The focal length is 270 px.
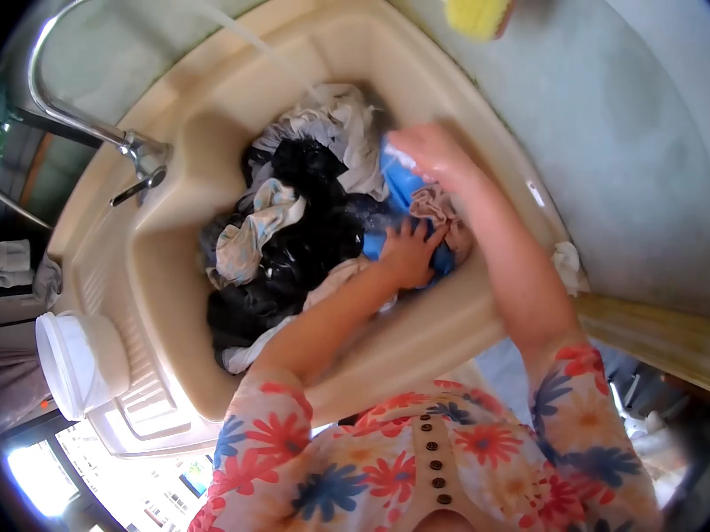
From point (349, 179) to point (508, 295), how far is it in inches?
11.93

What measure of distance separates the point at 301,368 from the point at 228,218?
0.334 meters

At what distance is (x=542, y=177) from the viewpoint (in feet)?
0.858

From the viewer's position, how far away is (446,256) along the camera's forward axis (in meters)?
0.446

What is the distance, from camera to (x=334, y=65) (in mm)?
392

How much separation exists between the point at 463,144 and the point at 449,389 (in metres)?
0.405

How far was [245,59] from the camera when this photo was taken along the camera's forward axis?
345 millimetres

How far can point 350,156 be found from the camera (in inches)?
16.45

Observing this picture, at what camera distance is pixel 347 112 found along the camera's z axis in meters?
0.395

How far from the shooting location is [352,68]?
41.0cm

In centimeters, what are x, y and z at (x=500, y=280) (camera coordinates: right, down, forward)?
(15.2, 1.6, 25.8)

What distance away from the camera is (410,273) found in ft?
1.277

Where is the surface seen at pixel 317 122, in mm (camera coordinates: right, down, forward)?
(-66, -235, 403)

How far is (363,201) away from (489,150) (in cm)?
23.4

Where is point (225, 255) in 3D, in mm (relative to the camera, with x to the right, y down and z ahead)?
(-222, -16, 430)

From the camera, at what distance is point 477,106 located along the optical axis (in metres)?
0.278
